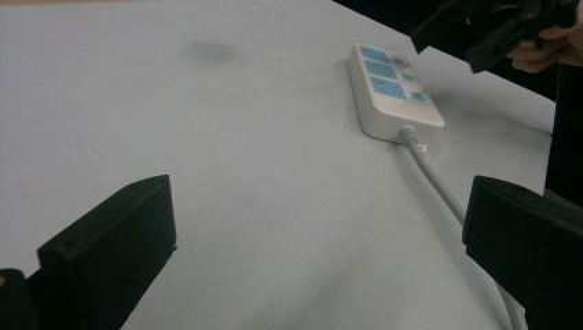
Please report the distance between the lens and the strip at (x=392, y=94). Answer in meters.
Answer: About 0.291m.
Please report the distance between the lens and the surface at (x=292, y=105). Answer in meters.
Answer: About 0.289m.
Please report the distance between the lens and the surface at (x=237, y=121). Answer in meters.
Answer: About 0.250m.
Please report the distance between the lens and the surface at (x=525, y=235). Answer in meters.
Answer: About 0.065m.
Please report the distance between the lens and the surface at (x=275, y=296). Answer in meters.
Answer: About 0.153m.
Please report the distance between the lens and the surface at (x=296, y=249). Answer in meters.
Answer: About 0.176m.
